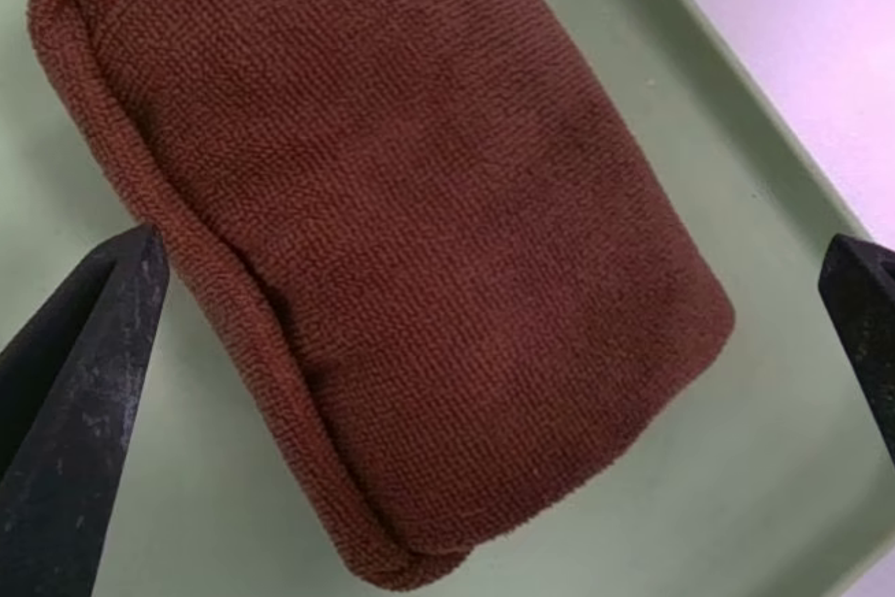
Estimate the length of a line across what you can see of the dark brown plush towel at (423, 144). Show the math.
Physical size ≈ 7.6 cm
Edges: (191, 288), (577, 50)
Apparent size = √((577 − 191)² + (288 − 50)²) = 453 px
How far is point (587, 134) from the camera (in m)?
0.15
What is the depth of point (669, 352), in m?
0.15
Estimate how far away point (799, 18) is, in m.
0.21
